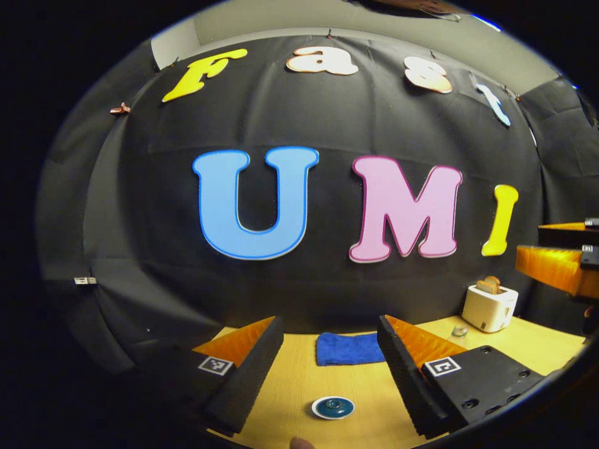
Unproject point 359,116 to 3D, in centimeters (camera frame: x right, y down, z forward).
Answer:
(15.6, -34.5, 45.5)

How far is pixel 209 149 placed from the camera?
466 millimetres

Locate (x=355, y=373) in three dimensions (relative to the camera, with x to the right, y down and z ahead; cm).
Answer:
(12.9, 44.5, 36.2)

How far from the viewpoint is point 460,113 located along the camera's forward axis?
396 mm

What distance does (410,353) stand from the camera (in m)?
0.070

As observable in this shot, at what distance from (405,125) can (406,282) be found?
538 millimetres

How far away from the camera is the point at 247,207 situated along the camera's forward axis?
0.486 metres

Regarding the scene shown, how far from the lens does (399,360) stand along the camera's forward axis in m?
0.071

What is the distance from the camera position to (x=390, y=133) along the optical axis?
0.451 m

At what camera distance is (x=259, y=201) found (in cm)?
48.5

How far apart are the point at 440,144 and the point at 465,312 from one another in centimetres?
70.5

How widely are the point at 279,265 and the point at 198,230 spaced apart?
0.249 m

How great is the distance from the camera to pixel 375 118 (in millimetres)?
452

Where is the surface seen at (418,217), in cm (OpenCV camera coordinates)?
(32.4, -2.4, 46.9)

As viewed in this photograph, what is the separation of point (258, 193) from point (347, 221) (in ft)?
0.783

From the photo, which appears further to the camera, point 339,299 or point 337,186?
point 339,299

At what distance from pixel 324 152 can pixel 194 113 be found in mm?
443

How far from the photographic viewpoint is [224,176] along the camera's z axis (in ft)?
1.545

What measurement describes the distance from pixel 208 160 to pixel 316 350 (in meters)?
0.703
